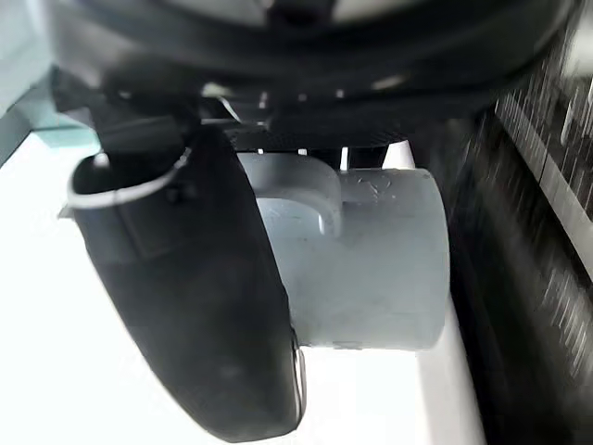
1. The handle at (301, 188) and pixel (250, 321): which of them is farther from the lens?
handle at (301, 188)
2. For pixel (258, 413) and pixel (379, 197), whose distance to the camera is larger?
pixel (379, 197)
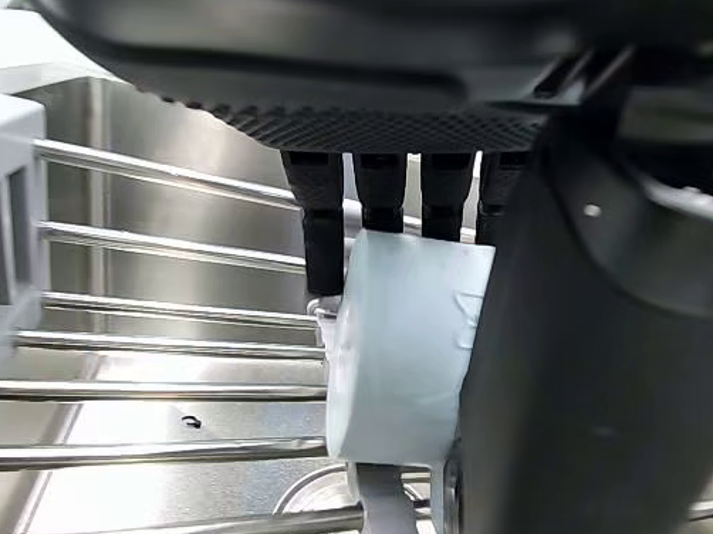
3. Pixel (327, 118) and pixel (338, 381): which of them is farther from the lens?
pixel (338, 381)
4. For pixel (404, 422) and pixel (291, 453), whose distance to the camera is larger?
pixel (291, 453)
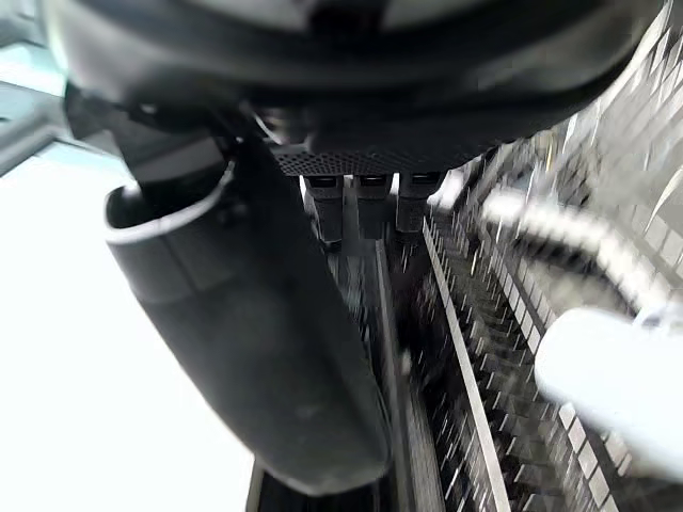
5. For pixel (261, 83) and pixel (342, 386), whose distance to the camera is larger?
pixel (342, 386)
